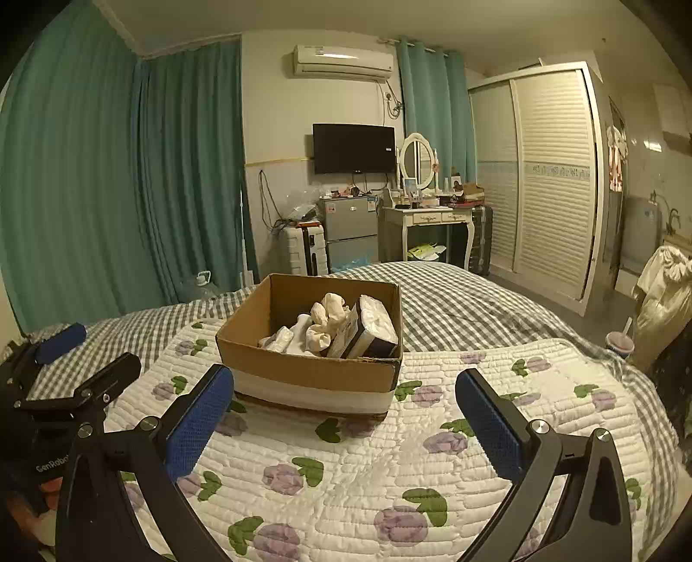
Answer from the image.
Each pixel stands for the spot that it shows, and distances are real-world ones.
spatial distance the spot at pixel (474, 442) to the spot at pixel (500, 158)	9 feet
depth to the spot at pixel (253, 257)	7 feet
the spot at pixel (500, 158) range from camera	7 feet
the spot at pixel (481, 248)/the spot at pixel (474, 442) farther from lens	The spot at pixel (481, 248)
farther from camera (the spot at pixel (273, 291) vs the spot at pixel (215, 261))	The spot at pixel (215, 261)
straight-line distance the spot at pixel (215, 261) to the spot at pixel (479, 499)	7 feet
